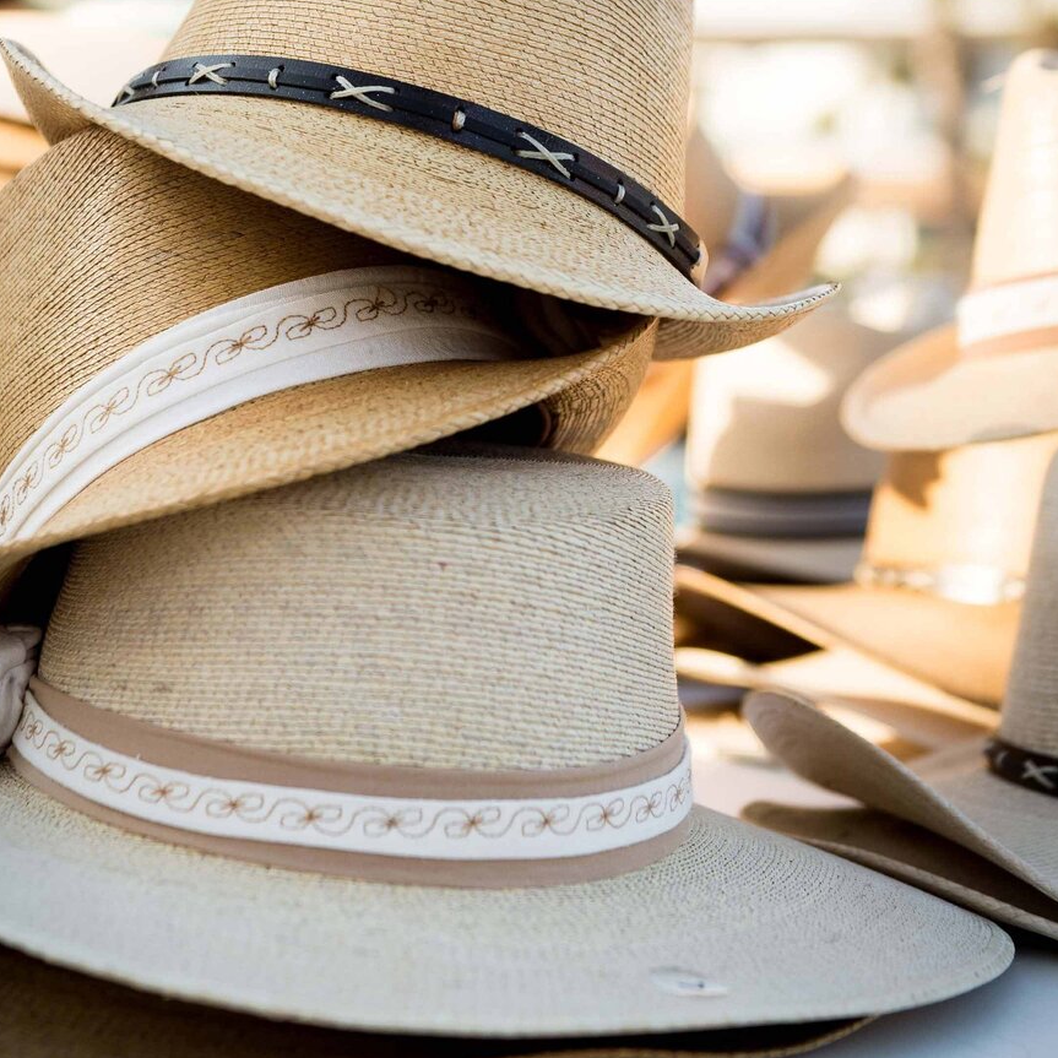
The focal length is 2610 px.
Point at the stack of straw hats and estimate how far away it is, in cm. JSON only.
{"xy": [324, 544], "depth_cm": 73.2}
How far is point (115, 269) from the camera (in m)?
0.77
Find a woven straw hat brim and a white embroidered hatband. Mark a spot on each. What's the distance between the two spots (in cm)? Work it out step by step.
Woven straw hat brim: pixel (340, 924), depth ≈ 68.7 cm
White embroidered hatband: pixel (362, 801), depth ≈ 71.1 cm
Difference in the image plane ≈ 2.8 cm
Depth difference = 71.1 − 68.7 = 2.4 cm
Distance = √(difference in the image plane² + depth difference²) = √(2.8² + 2.4²) = 3.7 cm
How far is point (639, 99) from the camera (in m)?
0.81
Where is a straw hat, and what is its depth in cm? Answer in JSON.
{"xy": [351, 779], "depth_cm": 71.1}
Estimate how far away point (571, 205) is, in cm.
76.8
